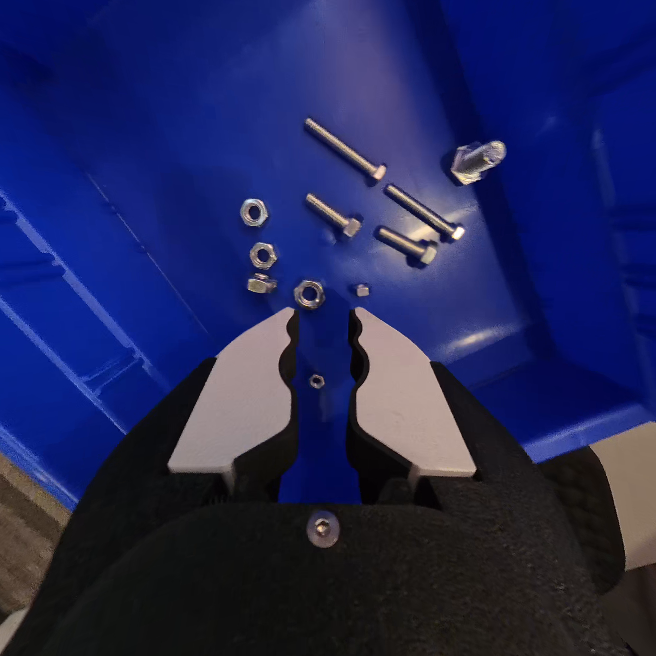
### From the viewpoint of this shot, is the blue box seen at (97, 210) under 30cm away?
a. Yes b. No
a.

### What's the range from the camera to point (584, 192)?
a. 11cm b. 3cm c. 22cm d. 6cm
a.

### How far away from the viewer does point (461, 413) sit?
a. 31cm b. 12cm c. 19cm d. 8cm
d.

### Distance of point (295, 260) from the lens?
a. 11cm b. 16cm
b.

